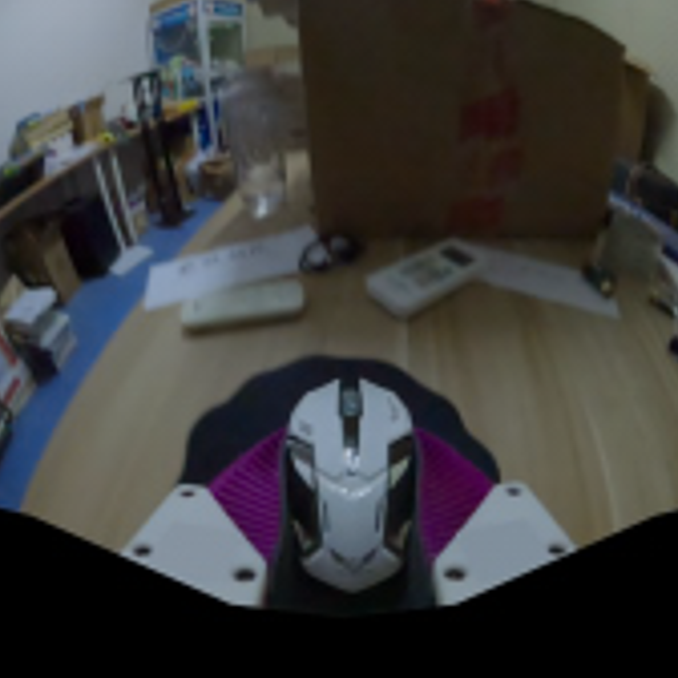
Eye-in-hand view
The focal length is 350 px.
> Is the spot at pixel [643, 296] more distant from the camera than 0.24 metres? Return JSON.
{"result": true}
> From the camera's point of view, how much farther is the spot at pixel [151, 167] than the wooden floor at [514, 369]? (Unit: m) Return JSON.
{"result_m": 1.702}
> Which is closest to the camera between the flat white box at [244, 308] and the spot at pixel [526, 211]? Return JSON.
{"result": "flat white box at [244, 308]"}
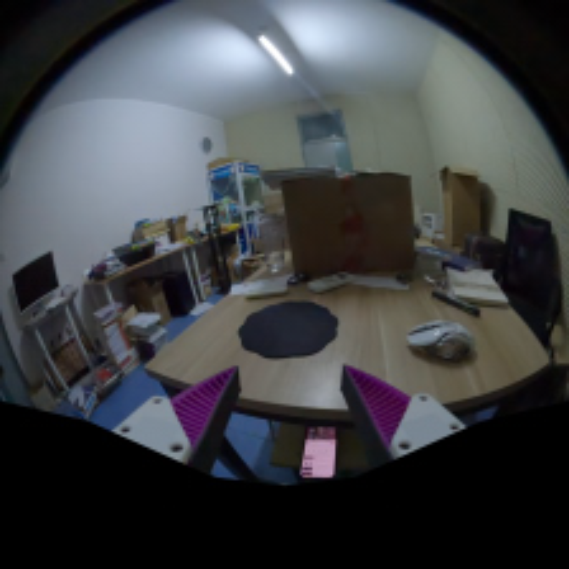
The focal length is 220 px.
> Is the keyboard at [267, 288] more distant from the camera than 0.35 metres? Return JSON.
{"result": true}
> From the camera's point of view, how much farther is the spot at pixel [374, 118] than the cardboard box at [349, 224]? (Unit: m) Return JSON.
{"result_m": 2.168}
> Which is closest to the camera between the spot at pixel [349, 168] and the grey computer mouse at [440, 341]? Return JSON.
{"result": "grey computer mouse at [440, 341]"}
